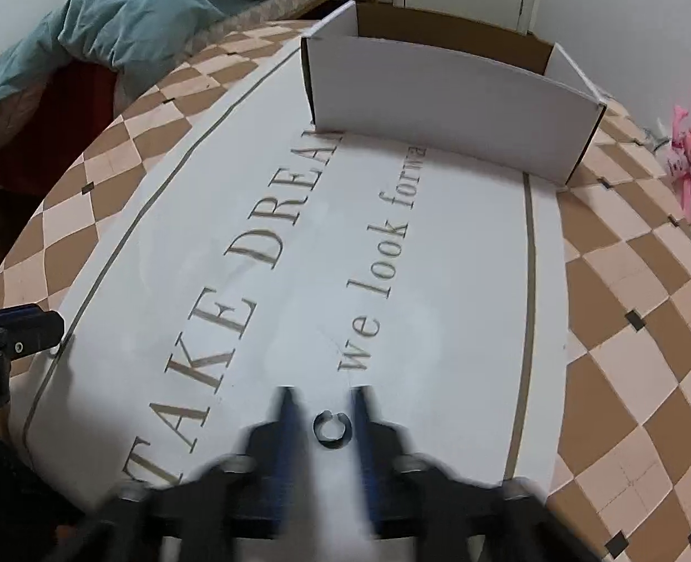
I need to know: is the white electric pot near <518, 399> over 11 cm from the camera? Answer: No white electric pot visible
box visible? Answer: Yes
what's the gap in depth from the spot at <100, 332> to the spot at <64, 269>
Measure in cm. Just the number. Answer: 2.3
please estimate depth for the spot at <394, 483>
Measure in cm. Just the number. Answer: 7.5
